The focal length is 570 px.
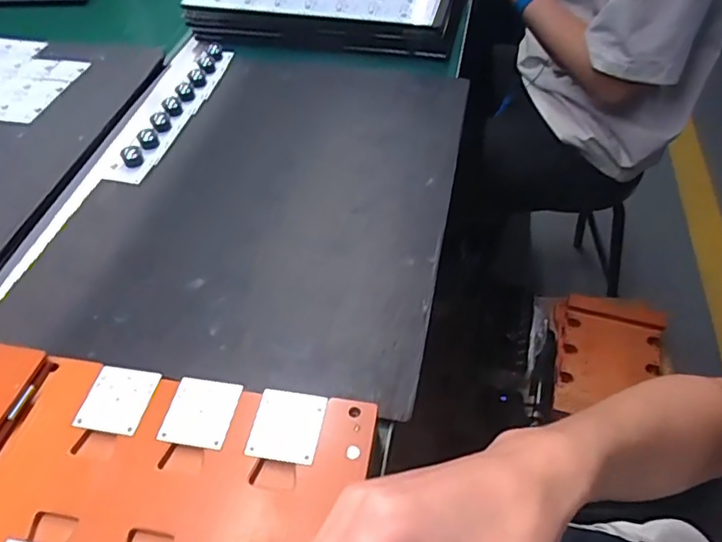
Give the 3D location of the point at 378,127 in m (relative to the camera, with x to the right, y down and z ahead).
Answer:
(0.021, -0.167, 0.657)

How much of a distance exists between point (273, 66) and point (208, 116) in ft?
0.39

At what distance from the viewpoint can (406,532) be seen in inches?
8.21

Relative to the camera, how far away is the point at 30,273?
516mm

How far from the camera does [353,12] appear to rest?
0.74 meters

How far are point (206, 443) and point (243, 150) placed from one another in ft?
1.14

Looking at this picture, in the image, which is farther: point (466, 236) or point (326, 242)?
point (466, 236)

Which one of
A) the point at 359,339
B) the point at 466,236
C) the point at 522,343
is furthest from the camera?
the point at 466,236

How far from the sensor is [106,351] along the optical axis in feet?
1.50

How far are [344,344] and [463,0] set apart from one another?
660 millimetres

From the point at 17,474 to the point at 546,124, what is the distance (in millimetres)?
840

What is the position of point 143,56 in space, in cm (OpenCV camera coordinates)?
(-29.4, -29.0, 76.5)

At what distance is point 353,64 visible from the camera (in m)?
0.75

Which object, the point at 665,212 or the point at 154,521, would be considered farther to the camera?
the point at 665,212

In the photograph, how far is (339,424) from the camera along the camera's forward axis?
37.4 cm

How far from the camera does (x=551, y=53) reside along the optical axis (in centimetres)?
90.7

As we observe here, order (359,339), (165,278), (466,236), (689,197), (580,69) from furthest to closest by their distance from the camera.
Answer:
(466,236) → (689,197) → (580,69) → (165,278) → (359,339)

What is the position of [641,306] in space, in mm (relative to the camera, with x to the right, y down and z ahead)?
(524, 67, 1062)

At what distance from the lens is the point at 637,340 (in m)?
1.02

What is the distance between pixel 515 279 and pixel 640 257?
1.015 feet

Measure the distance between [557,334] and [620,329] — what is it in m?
0.11

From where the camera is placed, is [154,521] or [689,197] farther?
[689,197]

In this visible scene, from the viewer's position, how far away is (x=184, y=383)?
394 mm
